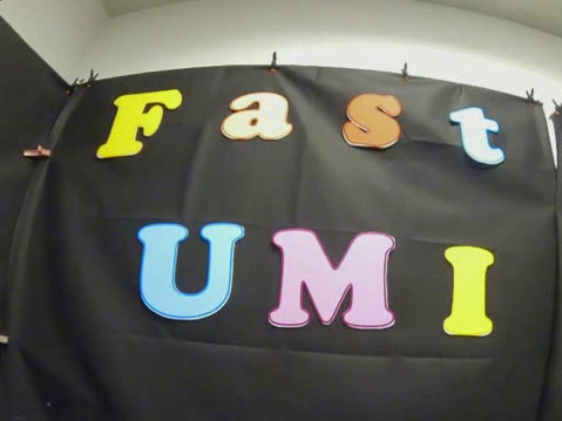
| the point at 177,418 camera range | 35.1 inches |
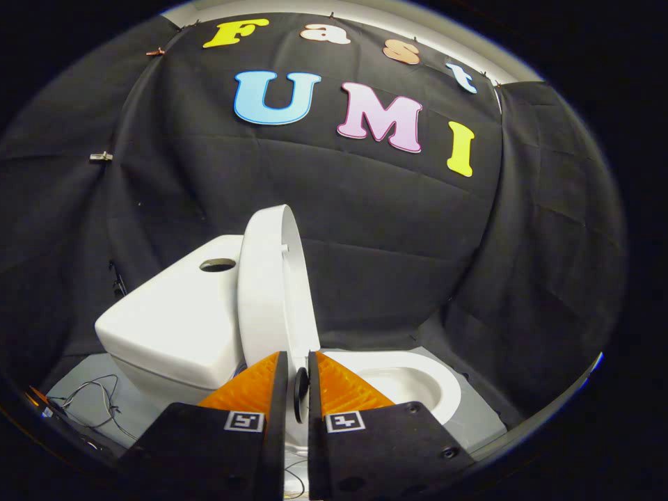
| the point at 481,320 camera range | 37.4 inches |
